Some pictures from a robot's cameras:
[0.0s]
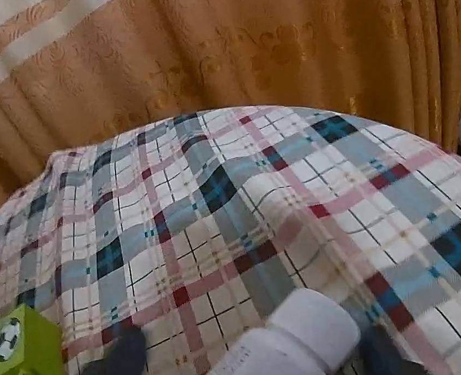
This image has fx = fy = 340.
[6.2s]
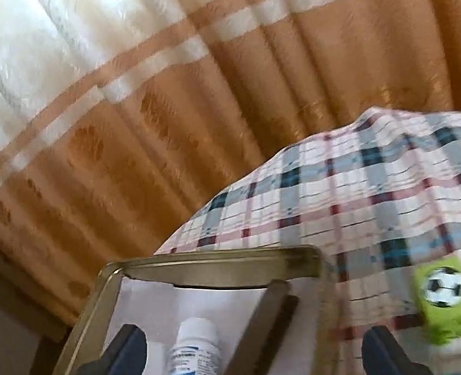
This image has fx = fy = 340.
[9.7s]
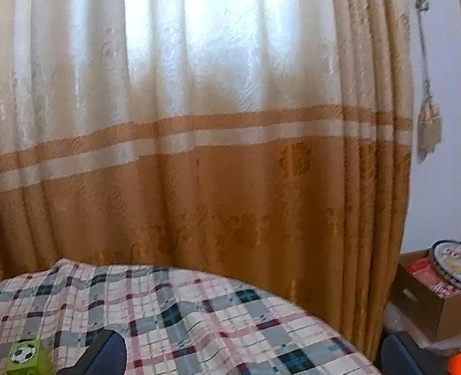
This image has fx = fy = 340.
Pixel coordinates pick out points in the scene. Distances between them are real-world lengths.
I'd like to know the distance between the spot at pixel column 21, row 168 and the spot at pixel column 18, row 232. approx. 122 millimetres
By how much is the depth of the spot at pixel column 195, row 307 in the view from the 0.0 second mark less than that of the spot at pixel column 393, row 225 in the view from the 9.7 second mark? 593 millimetres
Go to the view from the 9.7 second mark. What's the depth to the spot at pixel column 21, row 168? approx. 525 millimetres
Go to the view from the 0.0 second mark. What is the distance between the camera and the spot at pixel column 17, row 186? approx. 480 millimetres
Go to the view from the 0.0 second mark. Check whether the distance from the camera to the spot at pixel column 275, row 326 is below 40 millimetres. no
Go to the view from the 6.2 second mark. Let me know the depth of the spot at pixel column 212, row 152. approx. 630 millimetres
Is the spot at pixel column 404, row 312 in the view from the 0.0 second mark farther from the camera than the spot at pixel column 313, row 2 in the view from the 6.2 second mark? no
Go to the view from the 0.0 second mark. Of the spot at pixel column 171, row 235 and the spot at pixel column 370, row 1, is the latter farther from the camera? yes
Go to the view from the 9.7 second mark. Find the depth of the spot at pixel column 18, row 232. approx. 543 millimetres
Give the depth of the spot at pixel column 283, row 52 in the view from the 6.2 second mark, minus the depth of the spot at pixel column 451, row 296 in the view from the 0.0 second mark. 351 millimetres
